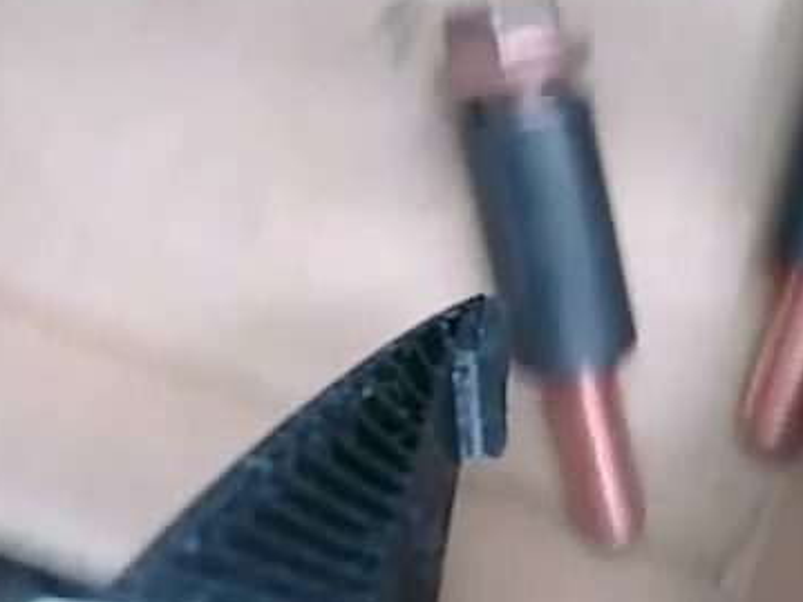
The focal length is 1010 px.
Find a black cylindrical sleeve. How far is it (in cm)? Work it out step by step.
Location: (531, 151)
Edges: (521, 101), (576, 371)
Apparent size = √((576 - 521)² + (371 - 101)²) = 276 px
Physical size ≈ 3.9 cm
Depth = focal length · physical size / apparent size = 1010 · 3.9 / 276 = 14.3 cm
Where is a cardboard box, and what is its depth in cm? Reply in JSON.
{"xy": [153, 175], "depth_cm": 15.4}
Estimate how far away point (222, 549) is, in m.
0.090
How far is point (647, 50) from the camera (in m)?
0.151
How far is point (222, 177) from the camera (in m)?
0.154
